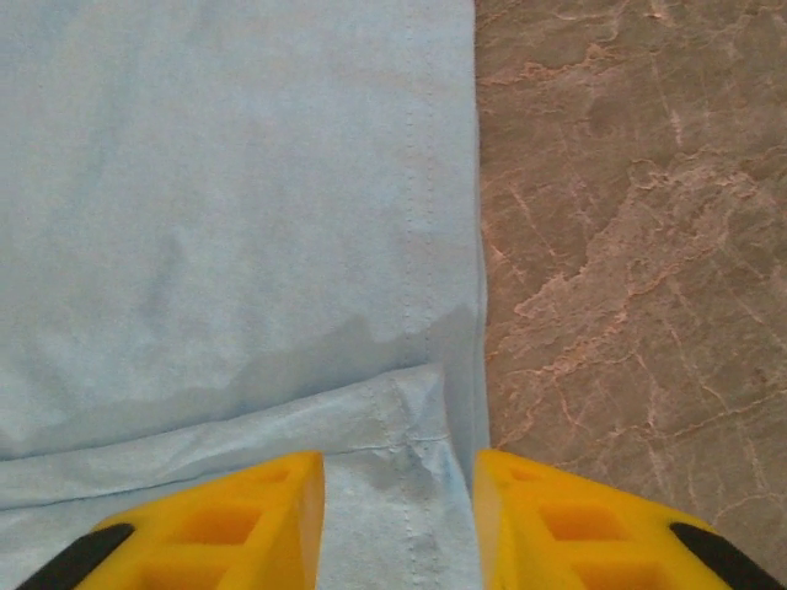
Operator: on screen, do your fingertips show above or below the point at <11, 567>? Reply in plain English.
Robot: The fingertips appear above the point at <11, 567> in the image.
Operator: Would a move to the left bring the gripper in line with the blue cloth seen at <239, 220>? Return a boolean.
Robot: True
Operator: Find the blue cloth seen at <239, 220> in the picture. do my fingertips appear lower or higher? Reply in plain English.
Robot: In the picture, the fingertips appear lower than the blue cloth seen at <239, 220>.
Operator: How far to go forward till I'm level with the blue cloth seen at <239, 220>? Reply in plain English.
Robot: To be level with the blue cloth seen at <239, 220>, the gripper must still advance 7.5 cm.
